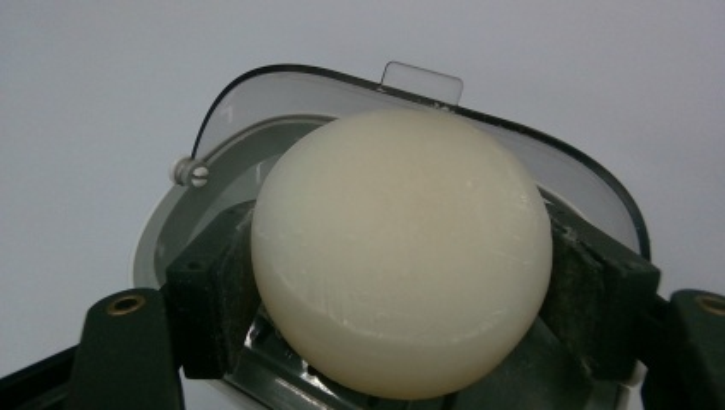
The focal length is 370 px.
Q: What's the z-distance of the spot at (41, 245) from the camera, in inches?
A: 6.9 in
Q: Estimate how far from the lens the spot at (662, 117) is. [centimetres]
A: 15.1 cm
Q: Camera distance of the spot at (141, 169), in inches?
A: 7.3 in
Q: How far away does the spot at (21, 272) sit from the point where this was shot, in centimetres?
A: 17.2 cm
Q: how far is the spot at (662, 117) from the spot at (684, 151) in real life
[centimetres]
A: 1.7 cm
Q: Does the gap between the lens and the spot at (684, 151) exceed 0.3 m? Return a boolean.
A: false
